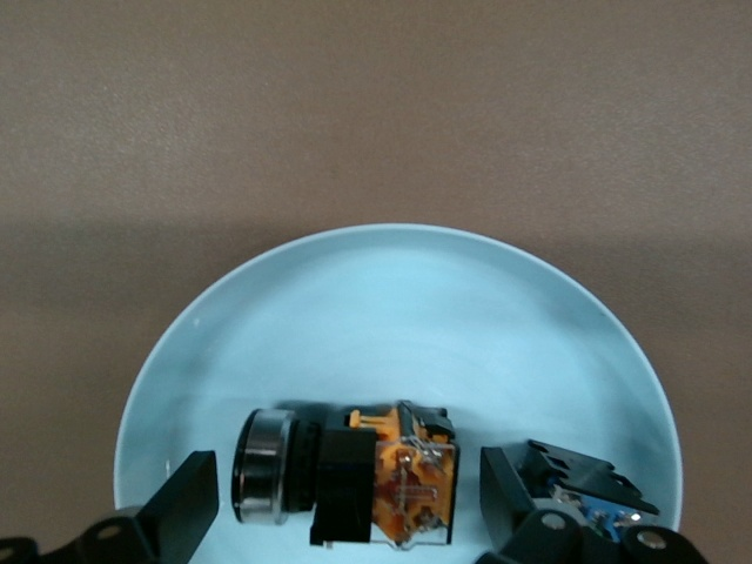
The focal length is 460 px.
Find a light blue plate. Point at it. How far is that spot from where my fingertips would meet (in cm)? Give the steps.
Where the fingertips would meet: pixel (351, 459), depth ≈ 16.4 cm
Light blue plate: pixel (369, 314), depth ≈ 15.5 cm
Ahead = object depth - fingertip depth = 15.5 - 16.4 = -0.9 cm
Right of the fingertips ≈ 0.7 cm
Down from the fingertips ≈ -5.3 cm
Distance = √(ahead² + right² + down²) = √((-0.9)² + 0.7² + (-5.3)²) = 5.4 cm
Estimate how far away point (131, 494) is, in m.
0.152
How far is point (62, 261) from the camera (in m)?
0.158
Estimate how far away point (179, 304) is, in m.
0.160
